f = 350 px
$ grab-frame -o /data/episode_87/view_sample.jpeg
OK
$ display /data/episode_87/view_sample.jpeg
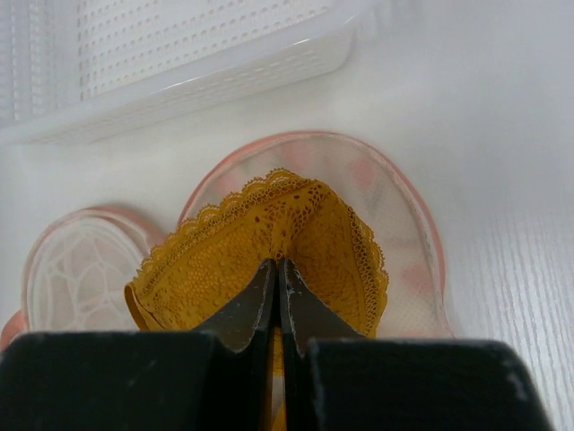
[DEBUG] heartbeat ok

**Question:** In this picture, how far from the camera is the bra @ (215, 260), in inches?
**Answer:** 6.3

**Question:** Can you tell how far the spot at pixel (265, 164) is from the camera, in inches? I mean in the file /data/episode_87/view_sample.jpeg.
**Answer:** 11.0

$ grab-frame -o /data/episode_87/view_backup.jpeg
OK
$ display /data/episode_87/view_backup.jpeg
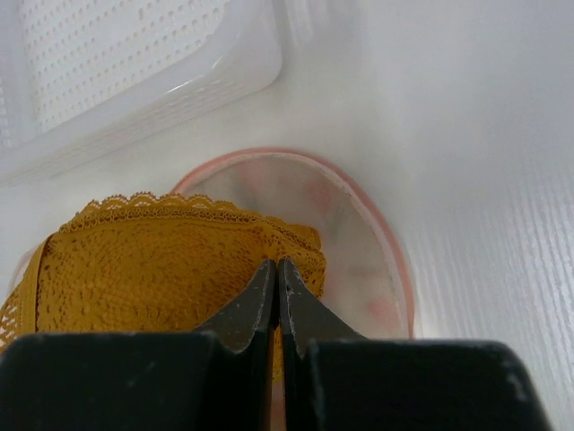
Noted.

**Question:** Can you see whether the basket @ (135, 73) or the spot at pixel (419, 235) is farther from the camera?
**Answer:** basket @ (135, 73)

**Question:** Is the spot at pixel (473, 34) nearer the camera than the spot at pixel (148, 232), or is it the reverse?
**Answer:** spot at pixel (148, 232)

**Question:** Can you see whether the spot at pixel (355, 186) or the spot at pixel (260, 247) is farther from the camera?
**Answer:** spot at pixel (355, 186)

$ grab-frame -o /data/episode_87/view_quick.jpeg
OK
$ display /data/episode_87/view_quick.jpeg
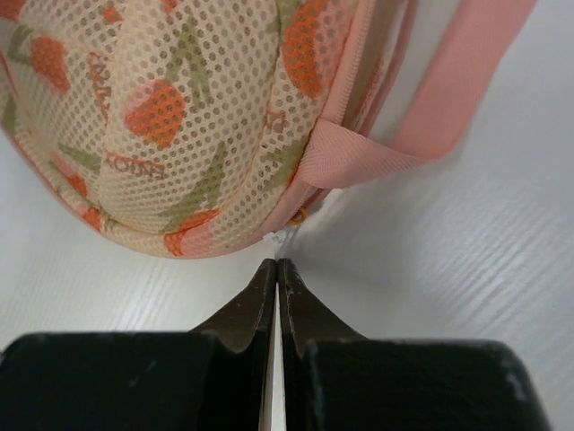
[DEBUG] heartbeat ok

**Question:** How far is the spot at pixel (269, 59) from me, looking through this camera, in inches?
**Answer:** 4.1

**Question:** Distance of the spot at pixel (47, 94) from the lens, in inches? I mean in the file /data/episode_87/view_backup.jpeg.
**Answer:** 13.2

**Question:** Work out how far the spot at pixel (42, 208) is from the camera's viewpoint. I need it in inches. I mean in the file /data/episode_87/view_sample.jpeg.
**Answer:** 14.2

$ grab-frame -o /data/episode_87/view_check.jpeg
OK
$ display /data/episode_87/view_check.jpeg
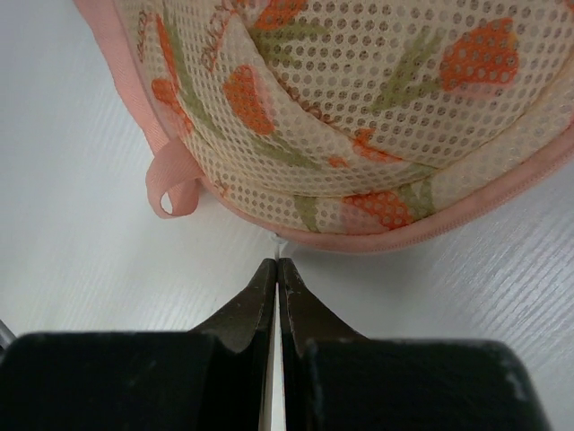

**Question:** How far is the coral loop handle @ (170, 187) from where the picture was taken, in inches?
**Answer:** 5.6

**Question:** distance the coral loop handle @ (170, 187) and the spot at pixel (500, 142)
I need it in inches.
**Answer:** 4.6

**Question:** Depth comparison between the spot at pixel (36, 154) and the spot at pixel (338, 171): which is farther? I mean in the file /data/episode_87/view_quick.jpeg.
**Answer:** spot at pixel (36, 154)

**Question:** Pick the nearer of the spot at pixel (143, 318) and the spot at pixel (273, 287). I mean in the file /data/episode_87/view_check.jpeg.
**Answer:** spot at pixel (273, 287)

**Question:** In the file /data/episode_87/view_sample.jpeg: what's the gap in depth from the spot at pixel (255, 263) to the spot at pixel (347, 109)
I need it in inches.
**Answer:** 4.1

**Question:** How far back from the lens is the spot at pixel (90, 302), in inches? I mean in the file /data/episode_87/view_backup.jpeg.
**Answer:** 5.5

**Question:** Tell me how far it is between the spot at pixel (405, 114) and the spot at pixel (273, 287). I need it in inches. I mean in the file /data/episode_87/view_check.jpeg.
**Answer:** 2.5

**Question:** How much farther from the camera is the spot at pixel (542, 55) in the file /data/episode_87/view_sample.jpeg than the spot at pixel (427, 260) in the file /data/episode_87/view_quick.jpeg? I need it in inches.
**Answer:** 3.4

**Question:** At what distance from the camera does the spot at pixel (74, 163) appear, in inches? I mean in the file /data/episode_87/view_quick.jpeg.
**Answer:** 5.2

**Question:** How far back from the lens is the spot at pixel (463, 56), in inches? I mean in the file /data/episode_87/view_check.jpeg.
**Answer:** 3.5

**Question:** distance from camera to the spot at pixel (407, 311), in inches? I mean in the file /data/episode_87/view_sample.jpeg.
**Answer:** 9.2

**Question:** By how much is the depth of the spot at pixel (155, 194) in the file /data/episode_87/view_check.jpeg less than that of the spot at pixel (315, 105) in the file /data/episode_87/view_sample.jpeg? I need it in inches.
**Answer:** 4.9

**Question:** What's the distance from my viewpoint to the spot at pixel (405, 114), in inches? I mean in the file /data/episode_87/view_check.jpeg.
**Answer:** 3.8

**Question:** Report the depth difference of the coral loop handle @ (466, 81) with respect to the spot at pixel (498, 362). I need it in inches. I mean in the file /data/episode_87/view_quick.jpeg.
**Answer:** 3.2

